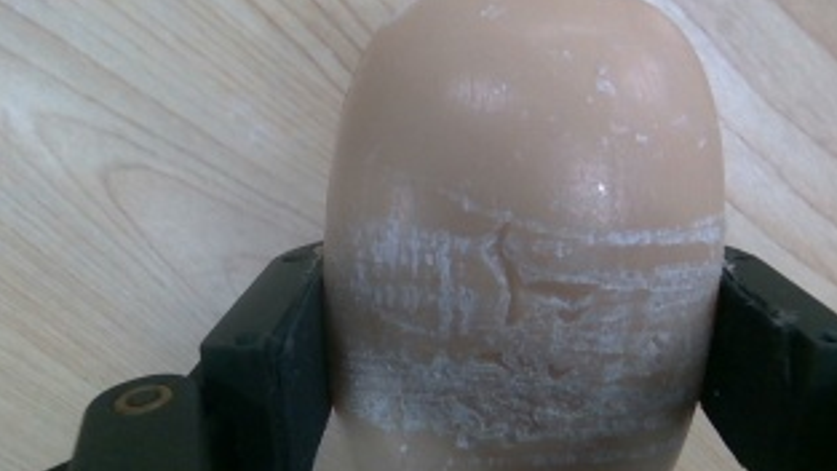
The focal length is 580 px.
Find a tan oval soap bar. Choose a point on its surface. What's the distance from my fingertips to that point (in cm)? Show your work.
Where the fingertips would meet: pixel (523, 298), depth ≈ 11.2 cm
Tan oval soap bar: pixel (522, 223), depth ≈ 6.6 cm
Forward = object depth - fingertip depth = 6.6 - 11.2 = -4.6 cm
Right of the fingertips ≈ -0.4 cm
Down from the fingertips ≈ -1.1 cm
Straight-line distance = √(forward² + right² + down²) = √((-4.6)² + (-0.4)² + (-1.1)²) = 4.7 cm
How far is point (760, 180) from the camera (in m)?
0.125
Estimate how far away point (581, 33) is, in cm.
6.6
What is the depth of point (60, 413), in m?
0.140
